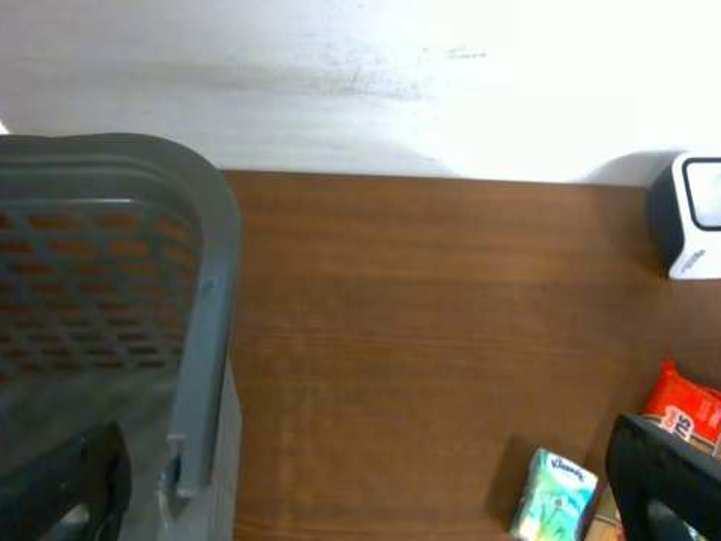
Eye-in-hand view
| the grey basket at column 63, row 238 left-right relation to gripper | left |
| fingertips to the grey basket along approach axis (cm) | 19.1 |
